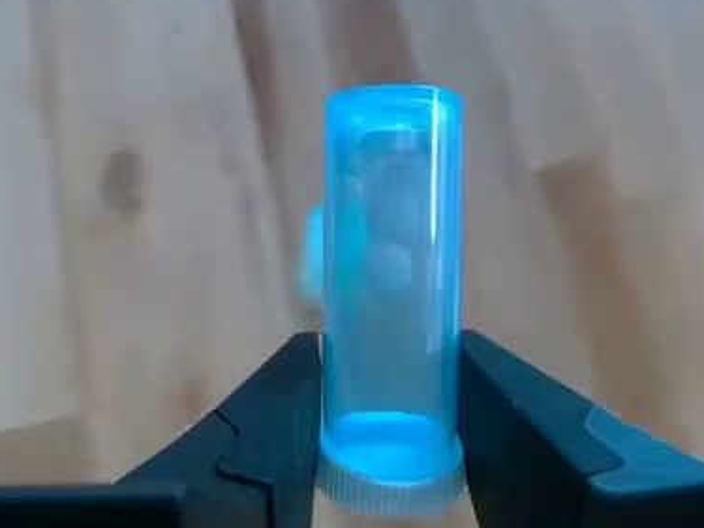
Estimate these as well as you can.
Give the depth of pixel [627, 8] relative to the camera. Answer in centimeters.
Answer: approximately 34.9 centimeters
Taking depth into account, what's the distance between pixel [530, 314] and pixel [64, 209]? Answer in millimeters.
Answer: approximately 220 millimeters
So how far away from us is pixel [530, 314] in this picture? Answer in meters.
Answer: approximately 0.289 meters
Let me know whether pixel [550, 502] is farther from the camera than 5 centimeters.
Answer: yes
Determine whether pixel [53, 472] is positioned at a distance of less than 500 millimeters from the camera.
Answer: yes
